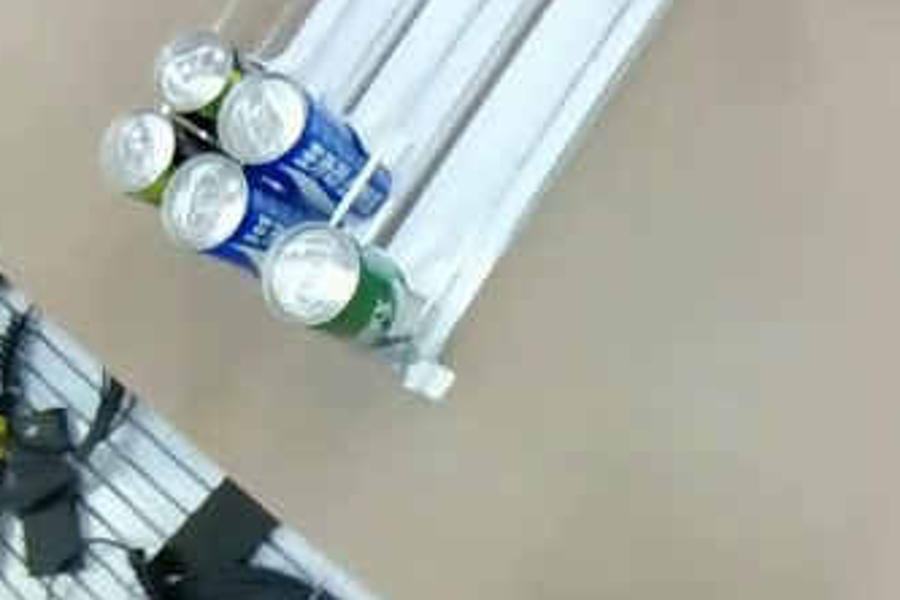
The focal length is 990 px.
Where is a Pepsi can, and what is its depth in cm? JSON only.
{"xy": [225, 212], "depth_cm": 49.7}
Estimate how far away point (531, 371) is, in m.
0.589
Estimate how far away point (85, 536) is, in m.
0.832
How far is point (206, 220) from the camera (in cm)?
50.1
